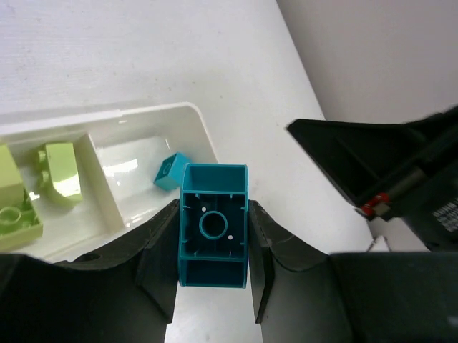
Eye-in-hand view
**Which object lies further away from the lens, the yellow-green lego at (59, 179) or the blue lego at (213, 196)?
A: the yellow-green lego
B: the blue lego**
A

**Give an estimate of the distance between the blue lego at (213, 196) and the yellow-green lego at (59, 179).
A: 16 mm
B: 67 mm
C: 138 mm
D: 33 mm**
C

**Need the yellow-green lego at (59, 179)'s length.
A: 47 mm
B: 29 mm
C: 78 mm**
A

